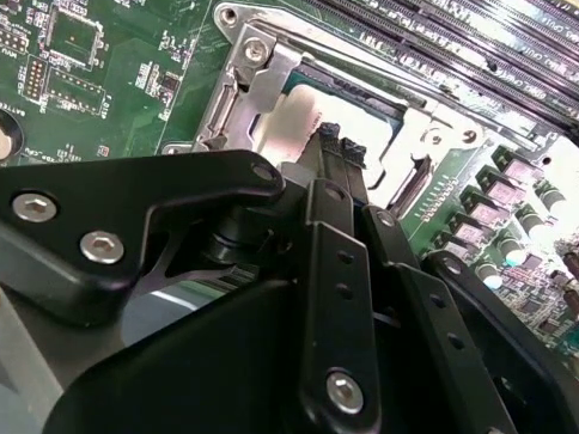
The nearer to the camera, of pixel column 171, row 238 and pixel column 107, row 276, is pixel column 107, row 276.
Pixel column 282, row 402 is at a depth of 6.5 centimeters.
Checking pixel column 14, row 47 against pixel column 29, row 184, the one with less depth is pixel column 29, row 184.
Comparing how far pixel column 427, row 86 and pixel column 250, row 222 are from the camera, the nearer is pixel column 250, row 222.
